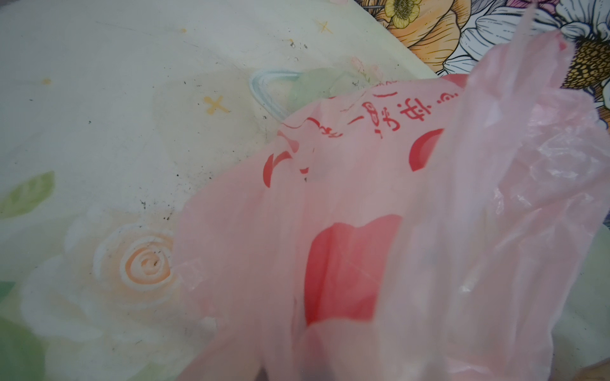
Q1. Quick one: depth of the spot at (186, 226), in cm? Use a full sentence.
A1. The distance between the lens and the spot at (186, 226) is 15.7 centimeters.

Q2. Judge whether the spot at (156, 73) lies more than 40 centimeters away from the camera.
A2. no

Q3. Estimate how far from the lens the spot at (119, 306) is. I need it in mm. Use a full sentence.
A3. The spot at (119, 306) lies at roughly 130 millimeters from the camera.

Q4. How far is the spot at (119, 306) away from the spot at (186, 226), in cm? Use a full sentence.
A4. Going straight from the spot at (119, 306) to the spot at (186, 226) covers 5.6 centimeters.

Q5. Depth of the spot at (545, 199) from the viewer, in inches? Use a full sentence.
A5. The distance between the lens and the spot at (545, 199) is 8.0 inches.

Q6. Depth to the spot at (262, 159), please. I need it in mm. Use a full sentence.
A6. The depth of the spot at (262, 159) is 191 millimeters.

